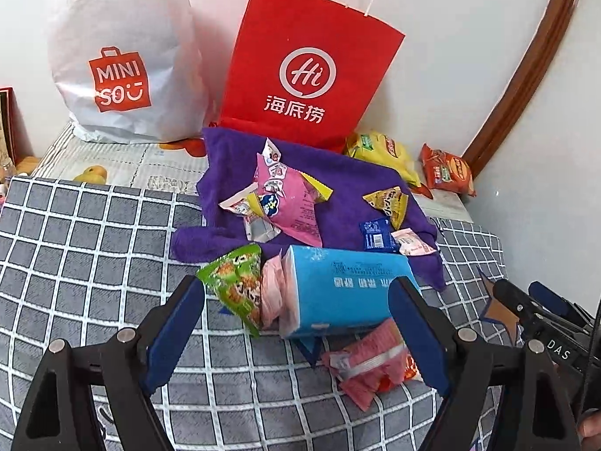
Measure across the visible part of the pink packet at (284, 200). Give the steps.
Real span ~ 5.9 cm
Edges: (260, 204), (313, 196)
Span in the image = sqrt((313 - 260)**2 + (204 - 196)**2) = 54 px
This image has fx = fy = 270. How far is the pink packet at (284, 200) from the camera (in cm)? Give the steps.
Distance = focal length * real span / span in the image = 270 * 5.9 / 54 = 29.5 cm
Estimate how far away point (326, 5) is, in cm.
28.6
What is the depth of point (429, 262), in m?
0.359
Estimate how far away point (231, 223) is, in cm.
31.5
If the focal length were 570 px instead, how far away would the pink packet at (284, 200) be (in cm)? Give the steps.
Distance = focal length * real span / span in the image = 570 * 5.9 / 54 = 62.3 cm
